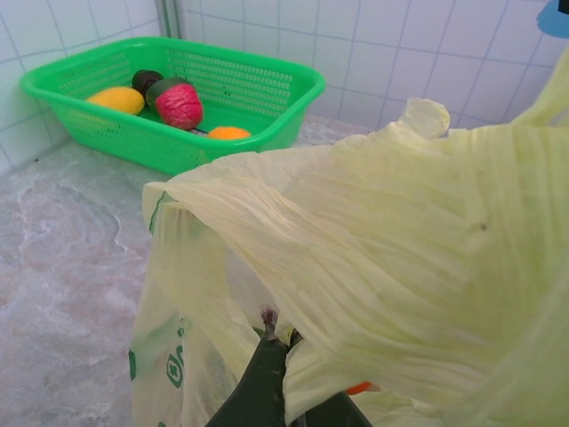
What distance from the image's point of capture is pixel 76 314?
31.2 cm

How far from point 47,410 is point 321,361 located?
0.929ft

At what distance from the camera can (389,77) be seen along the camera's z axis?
616 millimetres

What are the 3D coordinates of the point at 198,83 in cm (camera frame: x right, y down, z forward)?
(-14.9, -23.2, 61.0)

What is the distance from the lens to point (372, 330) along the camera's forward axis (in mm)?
79

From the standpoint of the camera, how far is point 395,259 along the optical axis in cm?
8.7

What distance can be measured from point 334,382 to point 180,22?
31.08 inches

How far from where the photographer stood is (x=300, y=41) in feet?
2.09

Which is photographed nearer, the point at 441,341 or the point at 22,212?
the point at 441,341

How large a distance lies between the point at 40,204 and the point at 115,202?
89 mm

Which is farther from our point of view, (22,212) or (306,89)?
(306,89)

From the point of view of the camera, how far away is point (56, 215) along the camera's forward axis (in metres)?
0.41

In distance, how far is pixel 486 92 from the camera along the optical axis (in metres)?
0.57

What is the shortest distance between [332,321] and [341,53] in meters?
0.63

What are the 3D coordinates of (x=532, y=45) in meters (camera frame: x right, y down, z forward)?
(0.372, -0.252, 0.514)

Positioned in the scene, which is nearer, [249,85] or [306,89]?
[306,89]

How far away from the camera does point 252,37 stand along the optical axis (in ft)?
2.19
